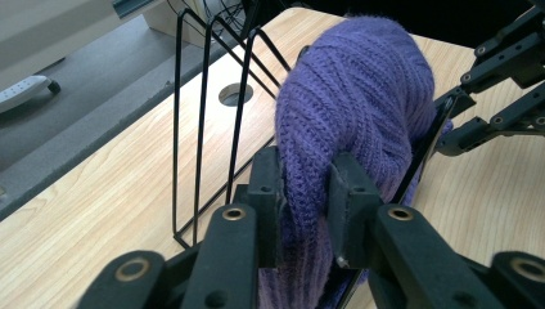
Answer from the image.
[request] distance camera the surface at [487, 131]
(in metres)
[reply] 0.19 m, roughly.
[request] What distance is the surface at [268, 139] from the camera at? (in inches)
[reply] About 13 in.
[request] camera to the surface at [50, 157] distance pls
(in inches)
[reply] It's roughly 47 in from the lens.
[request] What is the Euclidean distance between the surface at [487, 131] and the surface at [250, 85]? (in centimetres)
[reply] The distance is about 28 cm.
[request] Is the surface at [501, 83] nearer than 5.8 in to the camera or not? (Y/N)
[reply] N.
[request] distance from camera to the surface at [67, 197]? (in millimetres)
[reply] Maybe 313 mm.
